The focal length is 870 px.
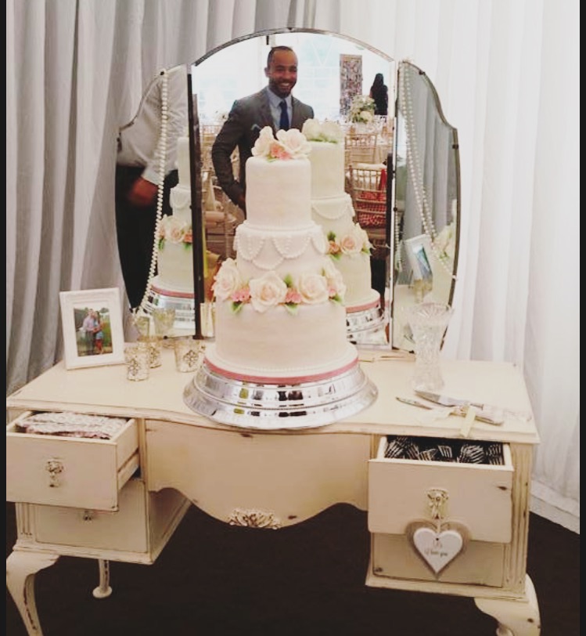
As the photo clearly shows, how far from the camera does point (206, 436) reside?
158 centimetres

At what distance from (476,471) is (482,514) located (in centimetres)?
8

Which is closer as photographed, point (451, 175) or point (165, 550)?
point (451, 175)

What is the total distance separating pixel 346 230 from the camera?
1809 mm

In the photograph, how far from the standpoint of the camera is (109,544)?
1.68 m

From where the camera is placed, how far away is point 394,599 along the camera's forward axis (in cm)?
203

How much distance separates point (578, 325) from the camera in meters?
2.19

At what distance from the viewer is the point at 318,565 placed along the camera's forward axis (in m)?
2.17

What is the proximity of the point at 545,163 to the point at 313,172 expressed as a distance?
2.27ft

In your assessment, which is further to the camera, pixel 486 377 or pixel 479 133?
pixel 479 133

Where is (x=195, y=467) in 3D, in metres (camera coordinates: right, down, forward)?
(-0.18, 0.27, 1.60)

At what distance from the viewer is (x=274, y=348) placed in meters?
1.56

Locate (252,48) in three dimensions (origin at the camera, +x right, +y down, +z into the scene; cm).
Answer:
(-8, -55, 179)

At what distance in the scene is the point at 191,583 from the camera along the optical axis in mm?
2092

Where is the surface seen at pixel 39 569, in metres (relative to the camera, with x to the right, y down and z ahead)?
(-0.49, 0.49, 1.69)

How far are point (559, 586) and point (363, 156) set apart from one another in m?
1.12

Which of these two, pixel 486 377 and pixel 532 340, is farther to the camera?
pixel 532 340

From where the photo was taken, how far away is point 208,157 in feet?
6.06

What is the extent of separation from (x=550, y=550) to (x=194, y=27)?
1.63m

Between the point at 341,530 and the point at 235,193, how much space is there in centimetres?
101

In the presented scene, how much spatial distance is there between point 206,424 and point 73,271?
0.94 meters
